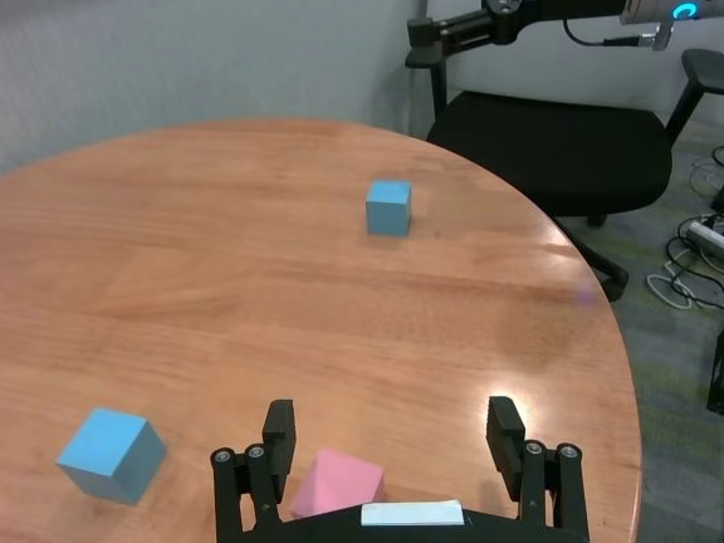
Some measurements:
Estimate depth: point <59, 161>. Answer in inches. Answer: 19.6 in
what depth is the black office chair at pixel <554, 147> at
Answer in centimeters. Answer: 110.9 cm
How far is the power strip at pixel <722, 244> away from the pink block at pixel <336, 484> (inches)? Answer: 62.8 in
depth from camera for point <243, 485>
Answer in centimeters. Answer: 14.4 cm
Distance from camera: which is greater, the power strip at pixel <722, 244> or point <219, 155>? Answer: the power strip at pixel <722, 244>
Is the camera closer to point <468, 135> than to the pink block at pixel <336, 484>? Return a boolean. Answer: false
